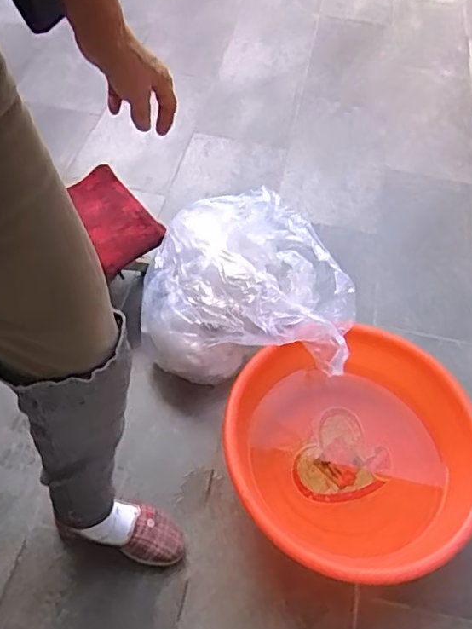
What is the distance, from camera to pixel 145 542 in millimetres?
1037

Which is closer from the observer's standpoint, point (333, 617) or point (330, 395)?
point (333, 617)

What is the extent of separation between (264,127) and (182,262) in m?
0.974

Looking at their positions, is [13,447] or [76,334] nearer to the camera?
[76,334]

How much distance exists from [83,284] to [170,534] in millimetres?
620

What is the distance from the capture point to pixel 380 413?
4.052 ft

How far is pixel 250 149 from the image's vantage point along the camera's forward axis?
185.3 cm

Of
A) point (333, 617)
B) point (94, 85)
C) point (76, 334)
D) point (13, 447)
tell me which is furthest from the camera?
point (94, 85)

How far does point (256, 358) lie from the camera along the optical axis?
1.070 metres

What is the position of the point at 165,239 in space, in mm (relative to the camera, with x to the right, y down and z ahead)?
(-160, -172, 1268)

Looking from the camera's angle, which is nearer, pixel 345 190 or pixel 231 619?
pixel 231 619

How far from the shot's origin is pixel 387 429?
3.953 feet

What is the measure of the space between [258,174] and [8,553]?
122.1 cm

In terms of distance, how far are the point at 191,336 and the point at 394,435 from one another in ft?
1.585

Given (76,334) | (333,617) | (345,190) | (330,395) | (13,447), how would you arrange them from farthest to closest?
1. (345,190)
2. (330,395)
3. (13,447)
4. (333,617)
5. (76,334)

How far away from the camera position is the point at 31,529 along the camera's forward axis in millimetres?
1085

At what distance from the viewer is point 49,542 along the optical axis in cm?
107.9

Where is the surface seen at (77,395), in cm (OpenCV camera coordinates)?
(-19.2, 9.8, 68.4)

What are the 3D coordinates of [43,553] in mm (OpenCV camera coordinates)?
(-360, 446, 1068)

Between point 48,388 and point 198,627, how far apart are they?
0.593 meters

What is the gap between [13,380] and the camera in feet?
2.228

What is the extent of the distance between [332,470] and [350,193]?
896mm

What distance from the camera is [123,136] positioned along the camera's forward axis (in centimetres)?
185.7
